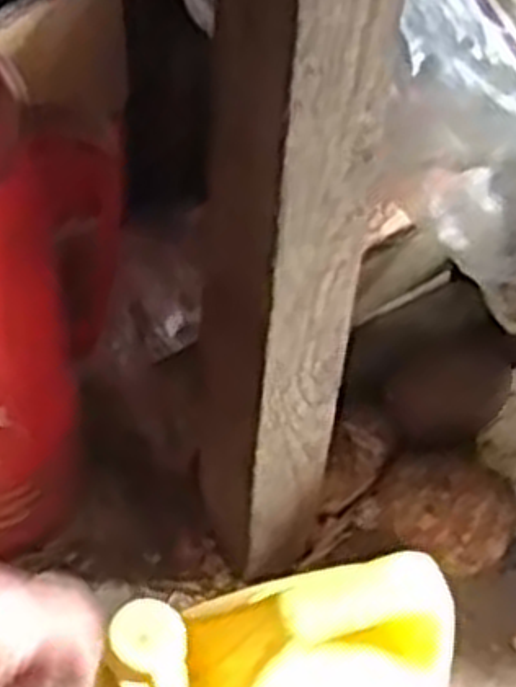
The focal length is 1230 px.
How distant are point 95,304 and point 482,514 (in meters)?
0.247

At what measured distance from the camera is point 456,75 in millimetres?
578

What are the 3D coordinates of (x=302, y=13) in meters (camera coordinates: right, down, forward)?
(0.015, -0.113, 0.449)

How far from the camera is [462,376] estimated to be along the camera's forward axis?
76.9cm

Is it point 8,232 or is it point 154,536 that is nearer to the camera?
point 8,232

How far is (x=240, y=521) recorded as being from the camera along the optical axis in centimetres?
66.8

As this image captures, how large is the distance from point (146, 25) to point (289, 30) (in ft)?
1.030

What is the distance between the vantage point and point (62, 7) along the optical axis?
2.088 ft

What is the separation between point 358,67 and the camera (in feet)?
1.575

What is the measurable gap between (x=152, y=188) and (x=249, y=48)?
0.324 meters

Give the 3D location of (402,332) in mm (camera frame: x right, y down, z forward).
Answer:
(92, -6, 808)

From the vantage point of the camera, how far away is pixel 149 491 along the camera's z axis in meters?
0.764

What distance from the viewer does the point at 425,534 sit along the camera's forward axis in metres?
0.699

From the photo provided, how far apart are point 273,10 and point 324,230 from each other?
106 mm

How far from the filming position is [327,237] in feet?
1.760

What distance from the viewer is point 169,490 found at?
765mm

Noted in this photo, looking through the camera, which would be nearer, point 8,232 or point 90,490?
point 8,232

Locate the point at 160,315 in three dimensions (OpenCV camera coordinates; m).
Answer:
(-0.058, -0.016, 0.742)

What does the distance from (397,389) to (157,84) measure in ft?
0.781

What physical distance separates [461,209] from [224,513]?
20.9cm
